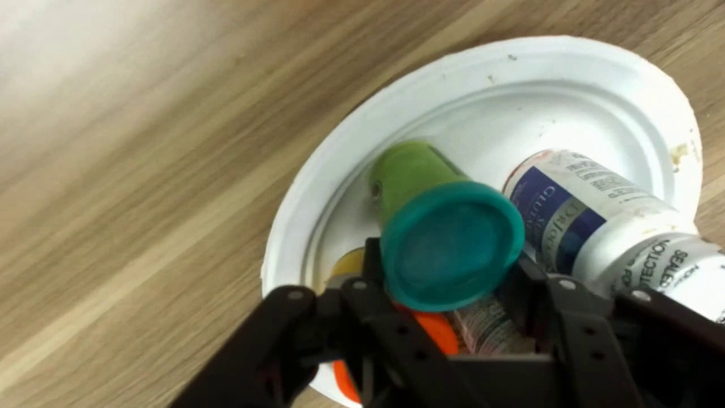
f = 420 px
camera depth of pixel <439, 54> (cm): 16
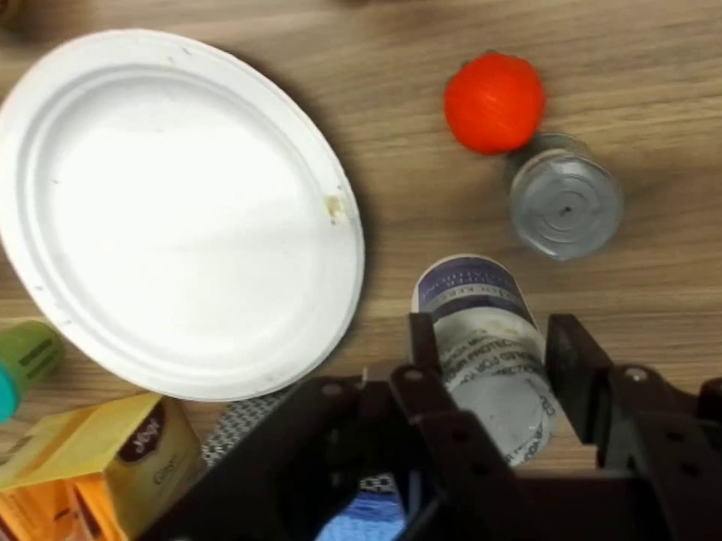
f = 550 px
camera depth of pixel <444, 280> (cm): 21
